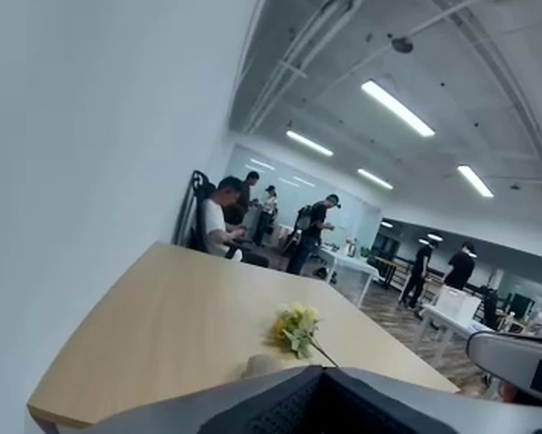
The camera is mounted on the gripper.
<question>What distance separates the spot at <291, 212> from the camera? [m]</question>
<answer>~5.553 m</answer>
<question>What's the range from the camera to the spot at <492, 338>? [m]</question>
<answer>~0.091 m</answer>
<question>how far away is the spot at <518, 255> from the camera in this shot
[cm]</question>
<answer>~294.3 cm</answer>
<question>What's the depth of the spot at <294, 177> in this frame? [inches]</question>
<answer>~220.2 in</answer>
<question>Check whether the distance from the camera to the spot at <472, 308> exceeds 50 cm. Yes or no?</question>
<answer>yes</answer>
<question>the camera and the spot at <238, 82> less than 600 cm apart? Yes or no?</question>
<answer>yes</answer>
